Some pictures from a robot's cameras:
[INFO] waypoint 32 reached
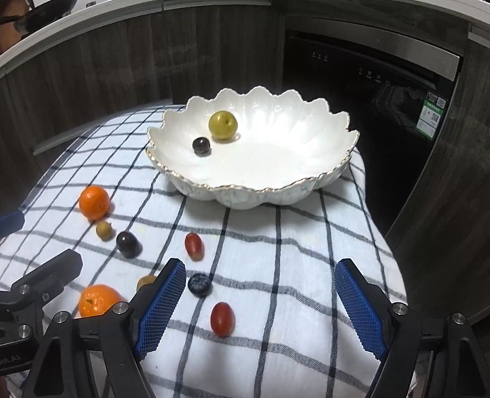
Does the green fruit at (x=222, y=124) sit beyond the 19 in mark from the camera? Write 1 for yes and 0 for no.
0
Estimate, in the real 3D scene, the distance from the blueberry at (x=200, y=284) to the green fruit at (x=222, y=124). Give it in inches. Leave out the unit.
9.7
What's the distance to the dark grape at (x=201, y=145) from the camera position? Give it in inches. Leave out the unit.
13.3
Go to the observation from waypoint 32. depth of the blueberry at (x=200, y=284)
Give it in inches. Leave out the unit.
7.5
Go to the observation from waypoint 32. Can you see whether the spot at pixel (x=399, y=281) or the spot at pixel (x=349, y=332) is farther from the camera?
spot at pixel (x=399, y=281)
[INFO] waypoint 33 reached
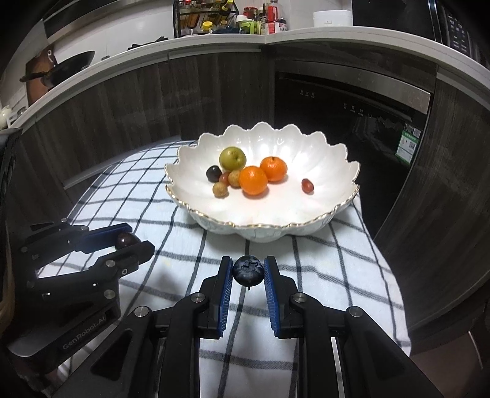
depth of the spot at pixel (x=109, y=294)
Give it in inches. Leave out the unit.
2.9
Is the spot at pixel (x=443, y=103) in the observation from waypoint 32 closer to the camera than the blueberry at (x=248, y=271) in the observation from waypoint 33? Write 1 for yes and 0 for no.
0
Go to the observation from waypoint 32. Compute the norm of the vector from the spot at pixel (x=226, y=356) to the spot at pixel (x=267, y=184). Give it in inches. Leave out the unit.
8.1
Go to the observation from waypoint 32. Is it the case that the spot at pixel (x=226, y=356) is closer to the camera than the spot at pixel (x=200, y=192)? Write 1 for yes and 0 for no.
1
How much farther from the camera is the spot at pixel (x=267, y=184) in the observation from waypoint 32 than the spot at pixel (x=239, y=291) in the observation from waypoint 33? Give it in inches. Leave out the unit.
4.1
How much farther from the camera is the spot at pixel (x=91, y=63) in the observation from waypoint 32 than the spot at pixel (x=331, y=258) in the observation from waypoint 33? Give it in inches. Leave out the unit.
11.9
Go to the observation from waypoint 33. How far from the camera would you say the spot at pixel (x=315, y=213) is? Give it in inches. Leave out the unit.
9.6
